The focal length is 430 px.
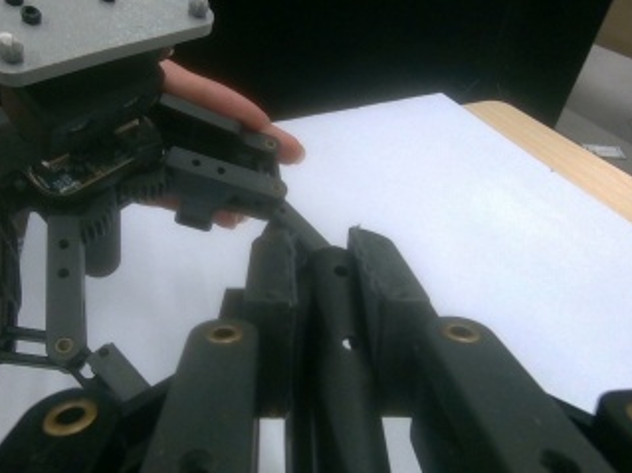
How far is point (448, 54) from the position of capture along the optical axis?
141.9cm

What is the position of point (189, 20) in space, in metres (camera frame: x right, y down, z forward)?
(-0.036, -0.061, 0.118)

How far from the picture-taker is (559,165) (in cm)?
49.3

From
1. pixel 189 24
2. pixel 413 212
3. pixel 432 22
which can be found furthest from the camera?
pixel 432 22

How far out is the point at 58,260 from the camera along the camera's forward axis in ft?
0.43

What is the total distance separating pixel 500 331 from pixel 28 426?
296 mm

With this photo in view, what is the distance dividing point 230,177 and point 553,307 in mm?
259

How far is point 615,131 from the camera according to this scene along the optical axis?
1.86m

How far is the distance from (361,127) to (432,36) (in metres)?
1.01

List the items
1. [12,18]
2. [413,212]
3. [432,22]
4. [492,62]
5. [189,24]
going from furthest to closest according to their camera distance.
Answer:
[492,62]
[432,22]
[413,212]
[189,24]
[12,18]

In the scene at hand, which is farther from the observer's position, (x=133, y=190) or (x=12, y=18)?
(x=133, y=190)

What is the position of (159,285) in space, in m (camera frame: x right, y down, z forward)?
(-0.119, 0.038, 0.320)

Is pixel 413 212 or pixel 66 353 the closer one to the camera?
pixel 66 353

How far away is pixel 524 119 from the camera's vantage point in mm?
574

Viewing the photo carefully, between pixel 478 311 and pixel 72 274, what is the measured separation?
26.6 centimetres

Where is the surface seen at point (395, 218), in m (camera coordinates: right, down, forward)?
(0.069, -0.016, 0.386)

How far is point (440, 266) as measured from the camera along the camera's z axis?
1.130 feet

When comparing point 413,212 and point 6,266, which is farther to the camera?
point 413,212

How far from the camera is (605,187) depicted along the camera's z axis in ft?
1.52

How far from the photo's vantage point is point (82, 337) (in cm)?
12.2

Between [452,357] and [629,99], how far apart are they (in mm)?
2532

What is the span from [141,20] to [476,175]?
0.39 m

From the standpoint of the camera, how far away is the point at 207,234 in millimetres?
365
